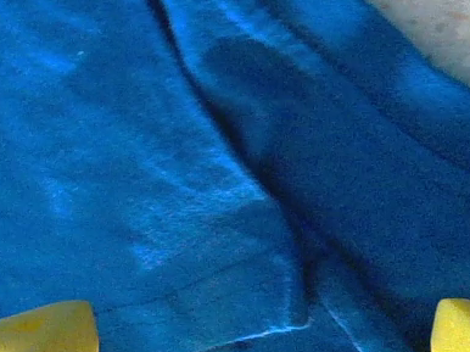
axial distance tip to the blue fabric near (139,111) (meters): 0.048
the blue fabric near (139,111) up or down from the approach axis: up
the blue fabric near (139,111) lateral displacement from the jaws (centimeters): left: 3.2
